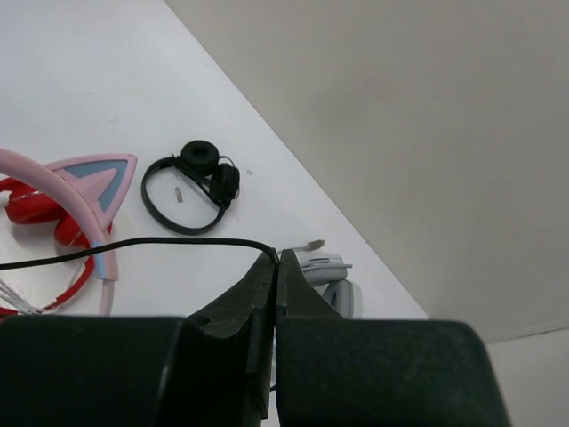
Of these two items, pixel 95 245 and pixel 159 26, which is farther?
pixel 159 26

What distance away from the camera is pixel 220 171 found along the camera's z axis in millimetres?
621

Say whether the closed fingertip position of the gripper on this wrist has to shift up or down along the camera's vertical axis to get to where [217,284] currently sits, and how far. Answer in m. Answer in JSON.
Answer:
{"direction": "down", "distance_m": 0.102}

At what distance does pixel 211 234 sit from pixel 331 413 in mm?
603

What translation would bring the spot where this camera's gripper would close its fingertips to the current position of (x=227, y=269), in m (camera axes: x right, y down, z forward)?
(-0.106, 0.082, 0.450)

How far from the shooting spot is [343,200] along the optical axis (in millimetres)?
806

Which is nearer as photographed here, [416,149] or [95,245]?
[95,245]

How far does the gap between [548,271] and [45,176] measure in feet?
2.43

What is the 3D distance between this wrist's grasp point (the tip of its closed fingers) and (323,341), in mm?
118

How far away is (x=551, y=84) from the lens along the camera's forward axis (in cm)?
48.8

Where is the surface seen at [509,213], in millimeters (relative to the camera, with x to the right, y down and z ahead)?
(381, 4, 605)

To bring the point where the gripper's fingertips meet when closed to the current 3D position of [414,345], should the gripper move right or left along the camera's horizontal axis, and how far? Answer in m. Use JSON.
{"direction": "right", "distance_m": 0.017}

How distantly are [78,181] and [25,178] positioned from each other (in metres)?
0.03

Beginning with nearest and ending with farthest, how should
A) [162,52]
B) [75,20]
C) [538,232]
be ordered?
[538,232] → [75,20] → [162,52]

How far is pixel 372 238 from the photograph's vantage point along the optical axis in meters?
0.81

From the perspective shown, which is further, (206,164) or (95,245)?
(206,164)

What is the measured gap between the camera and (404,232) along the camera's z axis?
2.463 feet

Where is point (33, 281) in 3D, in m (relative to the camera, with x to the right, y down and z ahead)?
(-0.333, 0.091, 0.443)

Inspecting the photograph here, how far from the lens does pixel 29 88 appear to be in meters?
0.56

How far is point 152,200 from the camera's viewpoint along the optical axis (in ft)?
1.92

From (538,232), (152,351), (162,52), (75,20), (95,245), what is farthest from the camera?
(162,52)

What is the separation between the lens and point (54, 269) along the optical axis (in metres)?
0.46

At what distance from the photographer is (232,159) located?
0.72m

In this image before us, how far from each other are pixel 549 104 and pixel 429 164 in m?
0.20

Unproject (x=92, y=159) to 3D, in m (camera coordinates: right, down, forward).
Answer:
(-0.124, -0.032, 0.215)

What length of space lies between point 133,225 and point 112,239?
1.56 inches

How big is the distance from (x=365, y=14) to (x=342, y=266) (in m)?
0.43
